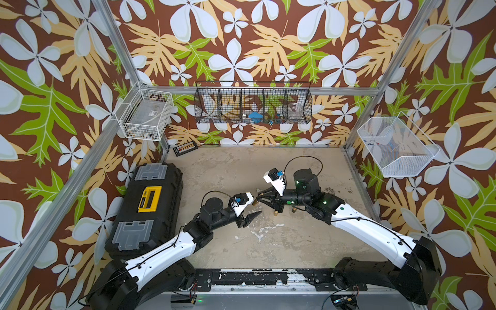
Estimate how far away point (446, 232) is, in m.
0.630
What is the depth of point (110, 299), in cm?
42.8
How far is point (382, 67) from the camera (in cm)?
87.7
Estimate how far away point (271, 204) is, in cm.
67.3
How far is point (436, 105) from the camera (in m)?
0.663
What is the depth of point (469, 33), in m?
0.567
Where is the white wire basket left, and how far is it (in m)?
(145, 115), 0.870 m
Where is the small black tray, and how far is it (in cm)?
(189, 147), 120.7 cm
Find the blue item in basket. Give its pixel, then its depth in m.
(257, 117), 0.954 m
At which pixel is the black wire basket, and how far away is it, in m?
(249, 102), 0.985 m
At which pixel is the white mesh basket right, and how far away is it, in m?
(400, 148), 0.830 m
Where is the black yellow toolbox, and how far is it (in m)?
(146, 218), 0.740 m
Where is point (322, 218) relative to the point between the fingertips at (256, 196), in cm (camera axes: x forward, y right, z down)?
-15.6, 18.7, 3.8
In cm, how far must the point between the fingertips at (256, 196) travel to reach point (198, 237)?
25.3
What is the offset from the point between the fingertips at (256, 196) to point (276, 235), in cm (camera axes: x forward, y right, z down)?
16.3, 9.9, 20.6
